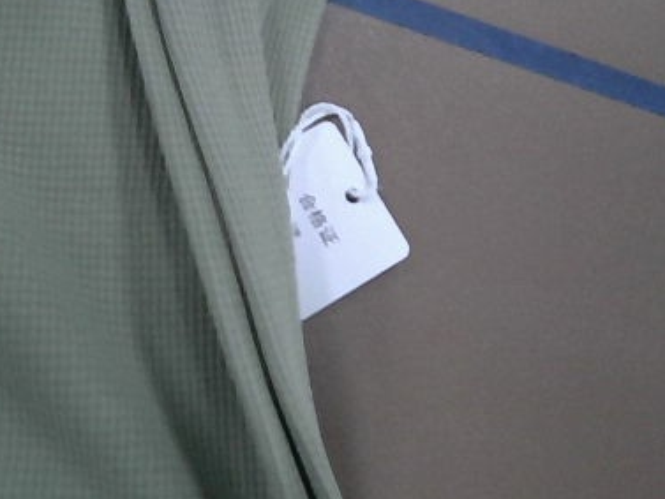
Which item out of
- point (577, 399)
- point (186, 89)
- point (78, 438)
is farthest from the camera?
point (577, 399)

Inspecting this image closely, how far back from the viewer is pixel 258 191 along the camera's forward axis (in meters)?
0.192

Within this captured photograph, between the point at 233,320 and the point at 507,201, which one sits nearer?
the point at 233,320

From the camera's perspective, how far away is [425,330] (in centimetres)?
20.7

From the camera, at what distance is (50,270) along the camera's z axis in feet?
0.570

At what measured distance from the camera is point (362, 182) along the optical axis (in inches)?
8.18

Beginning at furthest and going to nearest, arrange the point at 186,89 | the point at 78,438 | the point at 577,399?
the point at 577,399 > the point at 186,89 > the point at 78,438

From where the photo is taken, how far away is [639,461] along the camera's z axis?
222 millimetres

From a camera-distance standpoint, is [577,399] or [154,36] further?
[577,399]

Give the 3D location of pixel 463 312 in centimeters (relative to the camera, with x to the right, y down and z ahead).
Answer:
(3.3, 1.6, 21.2)

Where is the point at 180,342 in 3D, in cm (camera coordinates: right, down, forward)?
(-3.4, 2.1, 18.2)

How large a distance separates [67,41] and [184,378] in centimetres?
8.3

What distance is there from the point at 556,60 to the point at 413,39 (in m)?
0.045

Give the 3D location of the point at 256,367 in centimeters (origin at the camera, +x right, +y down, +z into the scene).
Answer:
(-1.7, 2.6, 18.2)

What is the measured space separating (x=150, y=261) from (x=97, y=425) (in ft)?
0.123

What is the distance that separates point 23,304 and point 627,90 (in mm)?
180

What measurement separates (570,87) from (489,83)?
0.027 m

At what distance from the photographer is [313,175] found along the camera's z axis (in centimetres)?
20.3

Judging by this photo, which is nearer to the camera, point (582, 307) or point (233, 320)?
point (233, 320)

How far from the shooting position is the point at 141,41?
192 mm

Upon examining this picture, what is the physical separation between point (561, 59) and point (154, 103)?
120mm

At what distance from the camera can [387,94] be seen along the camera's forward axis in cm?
21.6

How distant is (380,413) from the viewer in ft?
0.651
